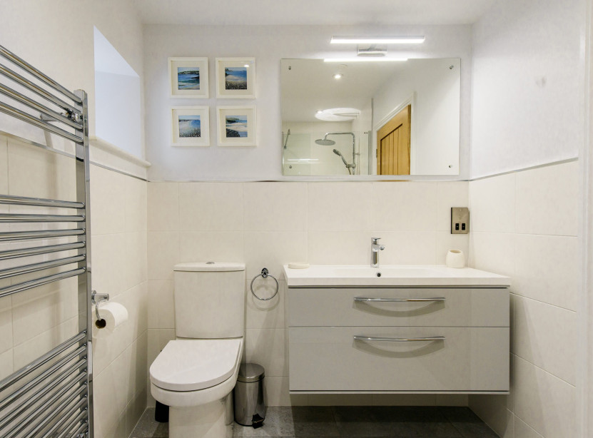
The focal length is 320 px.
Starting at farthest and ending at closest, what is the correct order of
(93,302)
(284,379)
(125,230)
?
(284,379) > (125,230) > (93,302)

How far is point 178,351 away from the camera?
1594mm

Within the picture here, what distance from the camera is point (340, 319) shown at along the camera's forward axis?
151 centimetres

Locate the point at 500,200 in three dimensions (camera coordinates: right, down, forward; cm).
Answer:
(105, -9, 167)

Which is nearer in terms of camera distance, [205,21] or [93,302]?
[93,302]

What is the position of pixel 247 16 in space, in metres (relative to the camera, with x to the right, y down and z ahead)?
(-0.28, -1.17, 1.86)

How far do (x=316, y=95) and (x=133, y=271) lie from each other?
146cm

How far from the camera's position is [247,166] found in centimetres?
198

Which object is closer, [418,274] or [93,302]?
[93,302]

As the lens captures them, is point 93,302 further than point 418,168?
No

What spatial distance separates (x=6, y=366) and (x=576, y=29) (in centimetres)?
221

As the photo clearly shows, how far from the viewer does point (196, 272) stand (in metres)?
1.81

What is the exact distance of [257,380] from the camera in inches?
70.9

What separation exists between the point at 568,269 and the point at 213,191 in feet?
5.73

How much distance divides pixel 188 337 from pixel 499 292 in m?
1.61

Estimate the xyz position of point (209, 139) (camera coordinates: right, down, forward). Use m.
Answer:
(-0.52, -0.48, 1.96)

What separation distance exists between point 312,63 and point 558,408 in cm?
206

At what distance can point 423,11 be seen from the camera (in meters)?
1.84

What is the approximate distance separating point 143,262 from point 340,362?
1235mm

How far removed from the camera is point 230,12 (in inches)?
72.0

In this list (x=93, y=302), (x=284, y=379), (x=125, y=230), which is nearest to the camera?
(x=93, y=302)

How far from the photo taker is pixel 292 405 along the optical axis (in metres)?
1.96

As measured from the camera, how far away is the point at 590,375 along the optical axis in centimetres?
116
